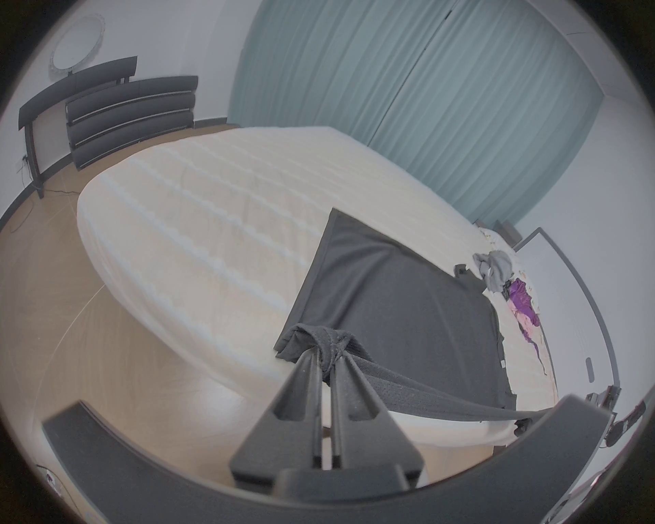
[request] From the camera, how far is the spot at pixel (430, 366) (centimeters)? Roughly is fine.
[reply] 23 cm.
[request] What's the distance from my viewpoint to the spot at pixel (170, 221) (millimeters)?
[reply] 200 mm.
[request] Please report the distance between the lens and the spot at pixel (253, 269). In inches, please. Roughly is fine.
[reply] 9 in.
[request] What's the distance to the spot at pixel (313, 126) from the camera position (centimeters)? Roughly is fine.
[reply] 141 cm.
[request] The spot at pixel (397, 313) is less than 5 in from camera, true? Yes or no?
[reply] No.
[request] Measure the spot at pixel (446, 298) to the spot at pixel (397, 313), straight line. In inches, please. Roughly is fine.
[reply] 7 in.
